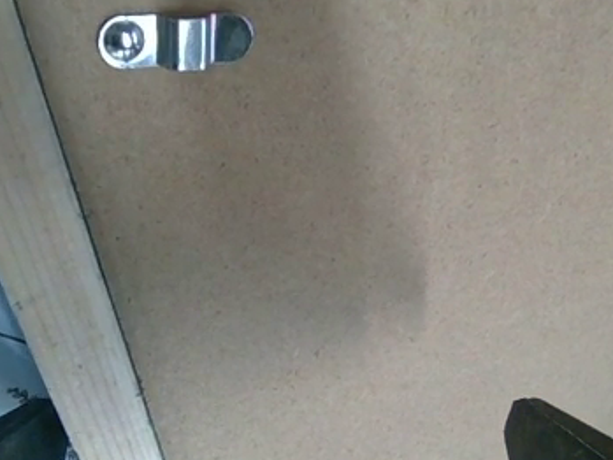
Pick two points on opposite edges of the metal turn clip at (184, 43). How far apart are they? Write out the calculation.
Physical size ≈ 2.4 cm
Edges: (97, 43), (252, 43)
Size in pixels = 252 − 97 = 155 px
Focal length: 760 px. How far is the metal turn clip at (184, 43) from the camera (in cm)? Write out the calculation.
Distance from the camera = focal length × physical size / size in pixels = 760 × 2.4 / 155 = 11.8 cm
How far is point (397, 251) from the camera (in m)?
0.159
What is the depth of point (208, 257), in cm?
13.8
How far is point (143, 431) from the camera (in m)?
0.148
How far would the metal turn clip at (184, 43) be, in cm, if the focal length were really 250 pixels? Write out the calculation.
Distance from the camera = focal length × physical size / size in pixels = 250 × 2.4 / 155 = 3.9 cm
